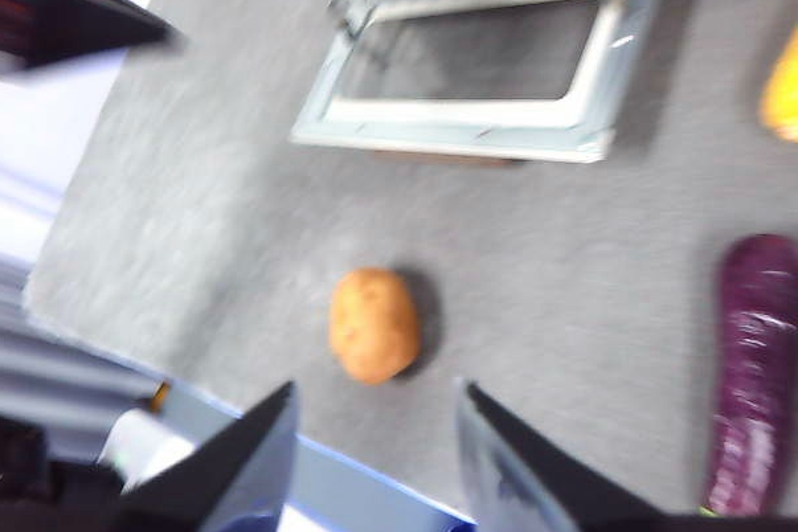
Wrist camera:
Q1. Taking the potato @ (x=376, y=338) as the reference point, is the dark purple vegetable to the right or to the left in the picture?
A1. Right.

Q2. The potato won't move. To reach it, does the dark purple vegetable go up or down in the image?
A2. Up.

